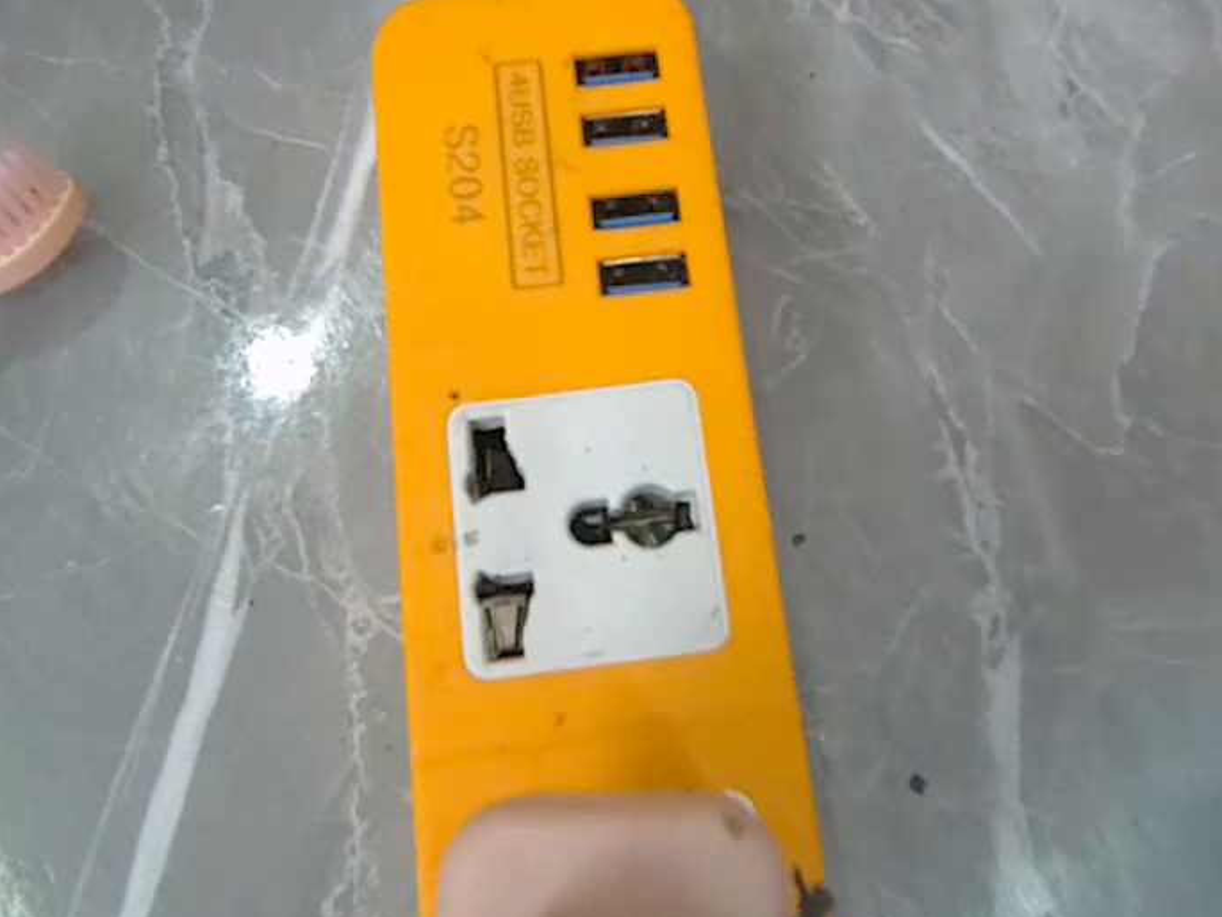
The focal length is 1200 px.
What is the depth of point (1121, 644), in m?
0.18
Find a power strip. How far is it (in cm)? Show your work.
Position in the image: (600, 671)
Opposite edges: (397, 473), (753, 418)
Span in pixels = sqrt((753 - 397)^2 + (473 - 418)^2) = 360 px
True span ≈ 4.8 cm
Distance = focal length * true span / span in pixels = 1200 * 4.8 / 360 = 16.0 cm
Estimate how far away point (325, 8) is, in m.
0.22
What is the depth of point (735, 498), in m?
0.16
